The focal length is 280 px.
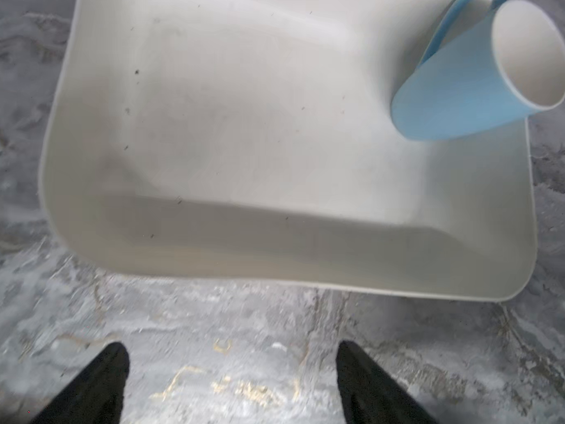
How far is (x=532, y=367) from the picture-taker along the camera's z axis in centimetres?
36.9

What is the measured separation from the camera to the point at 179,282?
217 millimetres

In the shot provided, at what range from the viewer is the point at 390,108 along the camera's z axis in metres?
0.326

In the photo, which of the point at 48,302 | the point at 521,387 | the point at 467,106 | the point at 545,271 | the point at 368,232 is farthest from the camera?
the point at 545,271

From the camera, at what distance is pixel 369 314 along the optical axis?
28.9cm

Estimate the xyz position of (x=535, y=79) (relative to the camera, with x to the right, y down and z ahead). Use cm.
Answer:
(19.7, -9.9, 25.7)

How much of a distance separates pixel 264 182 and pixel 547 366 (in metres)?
0.386

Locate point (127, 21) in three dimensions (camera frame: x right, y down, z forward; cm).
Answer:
(-13.5, -15.6, 21.7)

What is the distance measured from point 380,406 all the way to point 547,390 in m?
0.423

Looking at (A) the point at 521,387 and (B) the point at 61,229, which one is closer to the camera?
(B) the point at 61,229

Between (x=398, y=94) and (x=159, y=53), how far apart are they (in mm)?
243

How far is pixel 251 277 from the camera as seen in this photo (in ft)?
0.573

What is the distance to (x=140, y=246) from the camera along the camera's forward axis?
0.205m

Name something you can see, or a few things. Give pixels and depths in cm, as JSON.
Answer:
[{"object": "light-blue mug", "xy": [465, 86], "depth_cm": 24.4}, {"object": "cream plastic bin", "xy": [229, 121], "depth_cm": 24.7}]

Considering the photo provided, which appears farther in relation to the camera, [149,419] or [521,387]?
[521,387]

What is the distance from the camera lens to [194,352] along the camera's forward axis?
0.217 metres

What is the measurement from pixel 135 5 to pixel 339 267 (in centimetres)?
29.1

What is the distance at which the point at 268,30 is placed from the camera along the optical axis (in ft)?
0.898
